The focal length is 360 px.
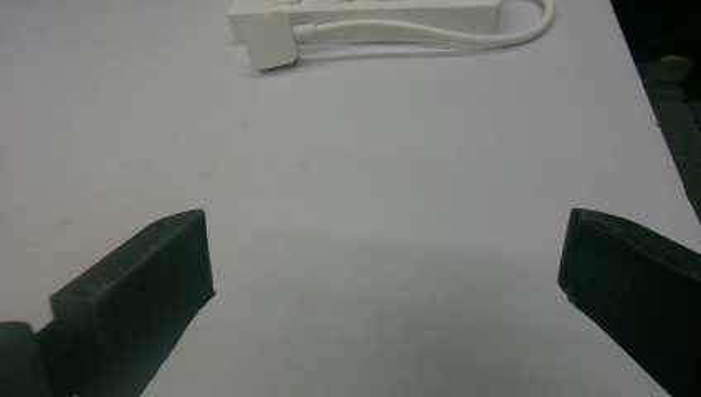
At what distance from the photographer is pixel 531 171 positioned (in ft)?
0.629

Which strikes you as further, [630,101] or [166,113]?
[166,113]

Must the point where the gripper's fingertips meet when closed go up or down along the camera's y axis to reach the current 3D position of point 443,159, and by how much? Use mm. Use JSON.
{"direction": "up", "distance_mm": 28}

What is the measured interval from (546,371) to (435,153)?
0.391ft

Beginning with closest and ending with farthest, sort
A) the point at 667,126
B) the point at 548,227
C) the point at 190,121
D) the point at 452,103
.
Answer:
the point at 548,227 < the point at 452,103 < the point at 190,121 < the point at 667,126

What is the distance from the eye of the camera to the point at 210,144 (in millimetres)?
235

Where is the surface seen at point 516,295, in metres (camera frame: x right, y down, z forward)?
(0.072, 0.042, 0.154)

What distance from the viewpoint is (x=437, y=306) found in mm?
155

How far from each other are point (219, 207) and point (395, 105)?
12.8cm

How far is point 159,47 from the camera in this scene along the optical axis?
1.057 feet

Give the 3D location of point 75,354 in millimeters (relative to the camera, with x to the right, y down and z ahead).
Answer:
(-43, 25, 56)

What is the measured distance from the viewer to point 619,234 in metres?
0.074

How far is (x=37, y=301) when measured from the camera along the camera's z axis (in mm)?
180

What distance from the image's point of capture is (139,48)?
325mm

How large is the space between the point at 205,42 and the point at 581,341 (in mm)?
342

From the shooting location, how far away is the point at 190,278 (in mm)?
81

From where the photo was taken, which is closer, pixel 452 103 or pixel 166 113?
pixel 452 103

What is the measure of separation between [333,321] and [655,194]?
16.7 centimetres

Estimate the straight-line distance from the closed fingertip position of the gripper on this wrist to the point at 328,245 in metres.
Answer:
0.072

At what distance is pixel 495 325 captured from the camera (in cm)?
14.8

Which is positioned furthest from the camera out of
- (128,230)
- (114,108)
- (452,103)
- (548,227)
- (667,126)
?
(667,126)

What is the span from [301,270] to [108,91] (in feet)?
0.785

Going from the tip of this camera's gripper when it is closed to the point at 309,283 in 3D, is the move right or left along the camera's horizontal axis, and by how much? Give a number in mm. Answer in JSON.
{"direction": "left", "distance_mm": 28}

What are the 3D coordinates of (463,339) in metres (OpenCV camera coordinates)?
(0.046, 0.058, 0.146)

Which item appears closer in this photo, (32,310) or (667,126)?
(32,310)

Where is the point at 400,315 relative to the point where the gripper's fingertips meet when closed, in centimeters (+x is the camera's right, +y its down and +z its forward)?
(1.3, 4.4, 4.2)

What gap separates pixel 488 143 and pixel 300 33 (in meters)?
0.156
